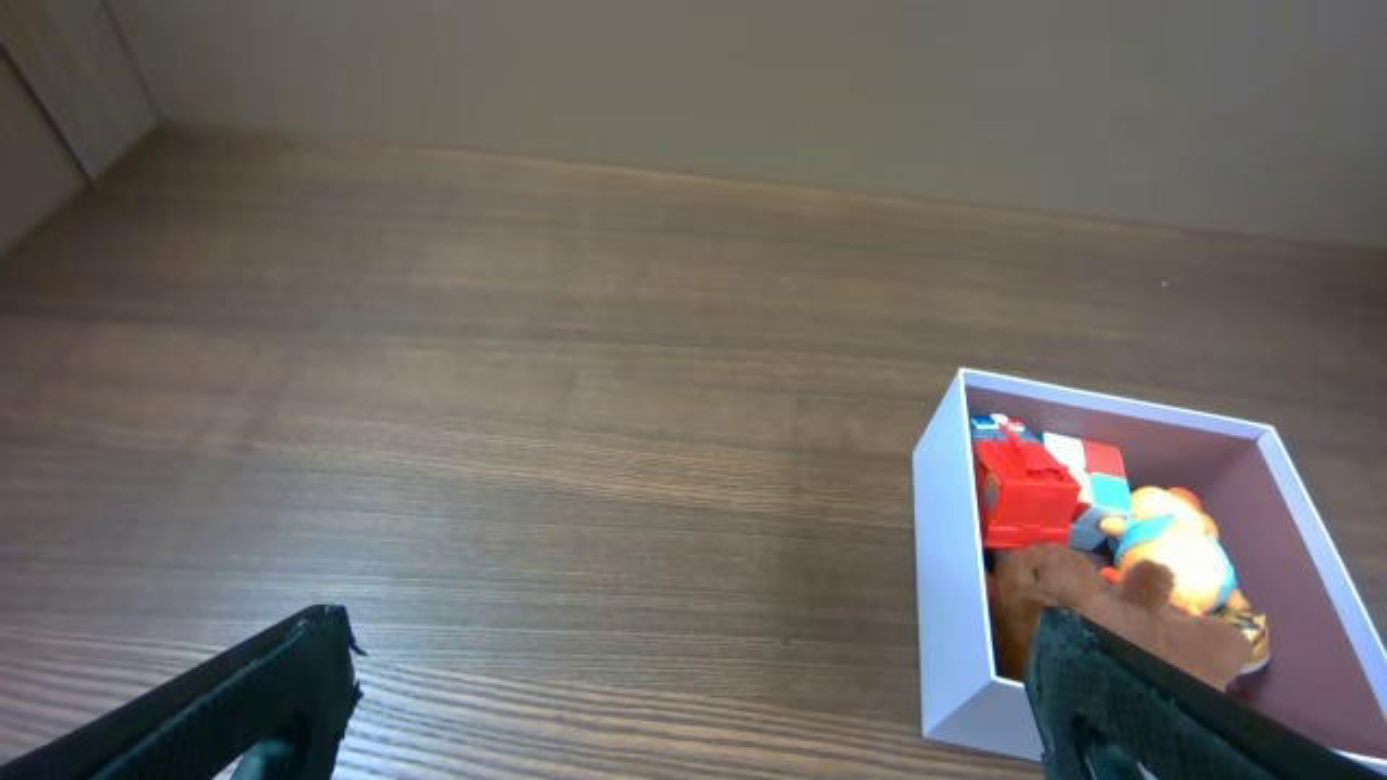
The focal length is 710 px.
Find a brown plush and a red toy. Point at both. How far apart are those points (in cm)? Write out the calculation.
Brown plush: pixel (1047, 575), depth: about 36.2 cm
Red toy: pixel (1028, 488), depth: about 37.5 cm
Difference across the image: about 4.4 cm
Depth difference = 37.5 - 36.2 = 1.3 cm
Straight-line distance = sqrt(difference across the image^2 + depth difference^2) = sqrt(4.4^2 + 1.3^2) = 4.6 cm
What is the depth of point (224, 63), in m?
0.65
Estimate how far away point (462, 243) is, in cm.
60.7
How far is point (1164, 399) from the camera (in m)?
0.55
